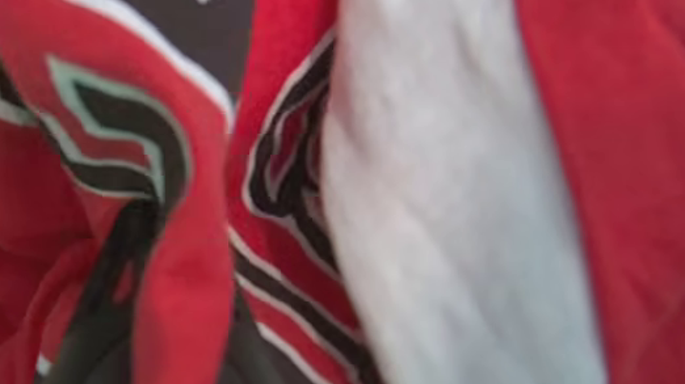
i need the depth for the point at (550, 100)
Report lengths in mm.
Approximately 94 mm.
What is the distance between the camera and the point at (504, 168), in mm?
It's 94 mm away.
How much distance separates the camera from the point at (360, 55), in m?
Depth: 0.097 m.
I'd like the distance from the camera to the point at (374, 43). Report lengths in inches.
Somewhere near 3.8 in.
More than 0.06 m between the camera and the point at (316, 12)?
Yes.
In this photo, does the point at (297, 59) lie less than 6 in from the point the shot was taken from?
Yes.
